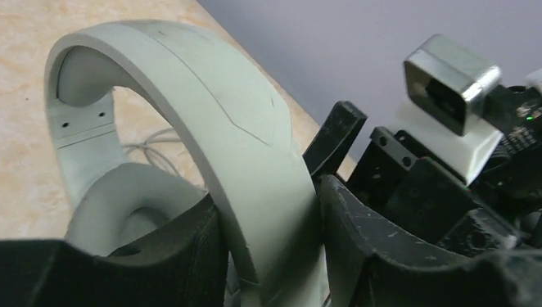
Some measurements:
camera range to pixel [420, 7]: 59.0 centimeters
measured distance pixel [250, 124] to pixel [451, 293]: 8.2 centimeters
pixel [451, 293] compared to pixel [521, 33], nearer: pixel [451, 293]
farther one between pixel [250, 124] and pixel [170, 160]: pixel [170, 160]
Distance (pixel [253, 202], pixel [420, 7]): 61.1 centimeters
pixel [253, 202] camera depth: 10.7 centimeters
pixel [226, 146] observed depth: 10.7 centimeters
